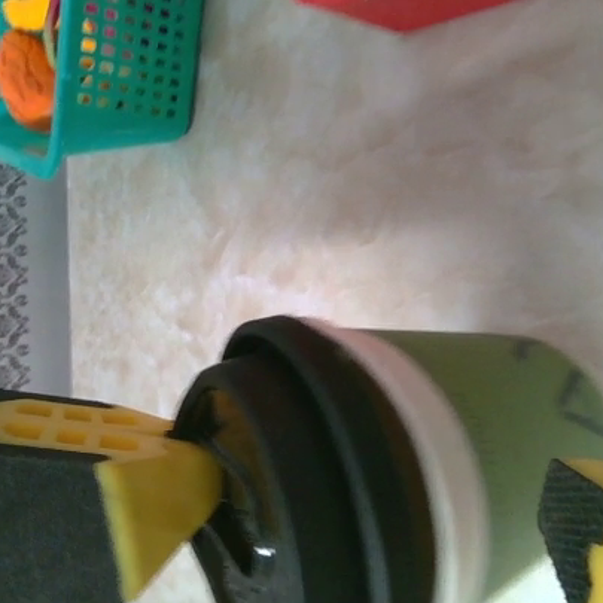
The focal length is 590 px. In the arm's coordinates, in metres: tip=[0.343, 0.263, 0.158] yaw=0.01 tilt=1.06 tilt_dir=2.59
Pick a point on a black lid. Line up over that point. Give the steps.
Black lid: at (300, 369)
Where the gripper would land: (404, 457)
Gap right in the picture ≈ -0.022 m
Gap up in the picture ≈ 0.014 m
Picture right, in the arm's axes = (cos(yaw), sin(yaw)) = (cos(0.01), sin(0.01)) = (1.000, 0.010)
Picture up, in the arm's axes = (-sin(yaw), cos(yaw)) = (-0.010, 1.000)
Move = gap right · picture right + gap up · picture up = -0.022 · (1.000, 0.010) + 0.014 · (-0.010, 1.000) = (-0.022, 0.014) m
New position = tip + move = (0.343, 0.263) + (-0.022, 0.014) = (0.321, 0.277) m
Length of the move = √((-0.022)² + 0.014²) = 0.026 m
Lined up before the move (within 0.02 m)? 0.026 ≥ 0.02, so no
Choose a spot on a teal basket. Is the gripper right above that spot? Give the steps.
Teal basket: at (127, 67)
Where the gripper would land: (404, 457)
Gap right in the picture ≈ -0.281 m
Gap up in the picture ≈ 0.174 m
Picture right, in the arm's axes = (cos(yaw), sin(yaw)) = (cos(0.01), sin(0.01)) = (1.000, 0.010)
Picture up, in the arm's axes = (-sin(yaw), cos(yaw)) = (-0.010, 1.000)
Move = gap right · picture right + gap up · picture up = -0.281 · (1.000, 0.010) + 0.174 · (-0.010, 1.000) = (-0.283, 0.171) m
New position = tip + move = (0.343, 0.263) + (-0.283, 0.171) = (0.060, 0.434) m
Length of the move = √((-0.283)² + 0.171²) = 0.331 m
Lined up (within 0.02 m)? 0.331 ≥ 0.02, so no
